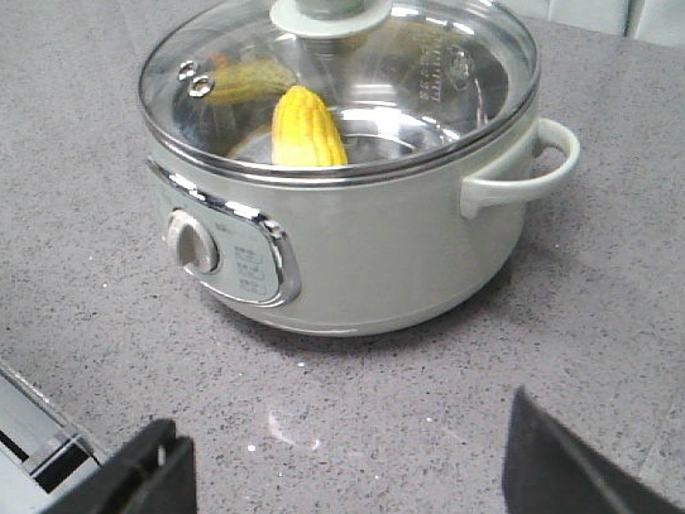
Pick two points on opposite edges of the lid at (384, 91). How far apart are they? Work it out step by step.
Physical span ≈ 22.8 cm
Opposite edges: (139, 91), (533, 91)
Span in the image = 533 − 139 = 394 px
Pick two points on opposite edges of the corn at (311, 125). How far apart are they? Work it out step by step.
Physical span ≈ 4.4 cm
Opposite edges: (272, 125), (335, 125)
Span in the image = 335 − 272 = 63 px
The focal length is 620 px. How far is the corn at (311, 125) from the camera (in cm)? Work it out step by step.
Distance = focal length × physical span ÷ span in the image = 620 × 4.4 ÷ 63 = 43.3 cm
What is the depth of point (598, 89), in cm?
59.2
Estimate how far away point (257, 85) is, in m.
0.458
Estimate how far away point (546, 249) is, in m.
0.448
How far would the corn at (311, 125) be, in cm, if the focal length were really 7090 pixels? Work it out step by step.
Distance = focal length × physical span ÷ span in the image = 7090 × 4.4 ÷ 63 = 495.2 cm
